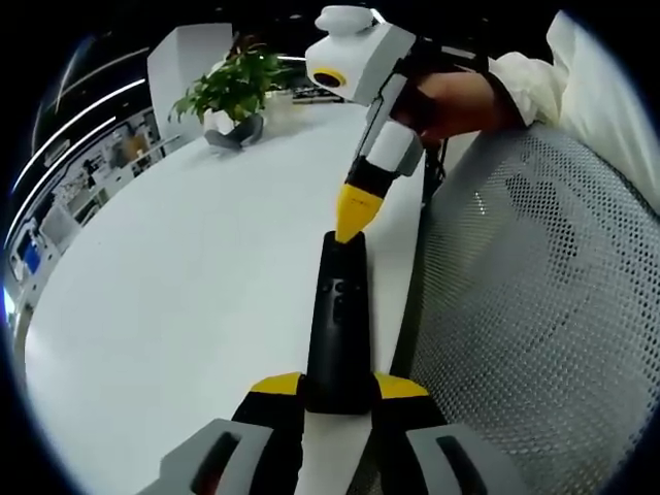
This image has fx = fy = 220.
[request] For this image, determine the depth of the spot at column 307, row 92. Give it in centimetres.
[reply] 132.4
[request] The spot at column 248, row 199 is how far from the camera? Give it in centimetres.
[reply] 27.8
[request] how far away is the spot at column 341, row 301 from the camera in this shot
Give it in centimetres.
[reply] 14.2
